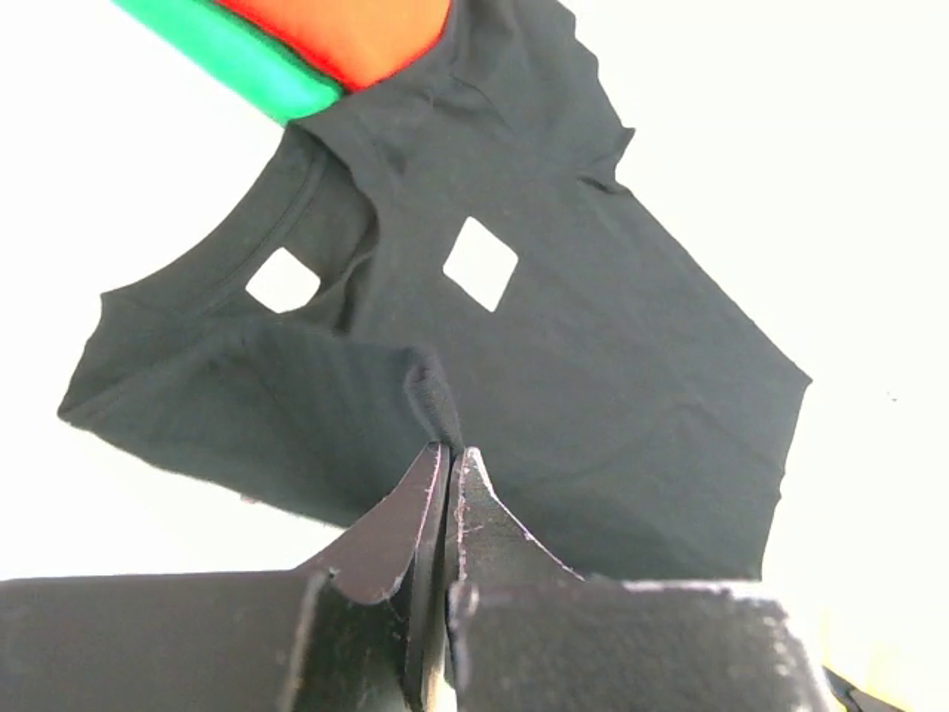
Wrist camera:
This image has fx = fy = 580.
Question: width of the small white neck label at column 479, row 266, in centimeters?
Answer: Around 5.0 centimeters, I'd say.

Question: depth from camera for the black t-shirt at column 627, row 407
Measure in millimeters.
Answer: 499 millimeters from the camera.

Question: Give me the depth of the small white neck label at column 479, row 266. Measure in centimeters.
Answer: Close to 41.4 centimeters.

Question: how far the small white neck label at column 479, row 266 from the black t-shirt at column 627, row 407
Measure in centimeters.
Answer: About 18.7 centimeters apart.

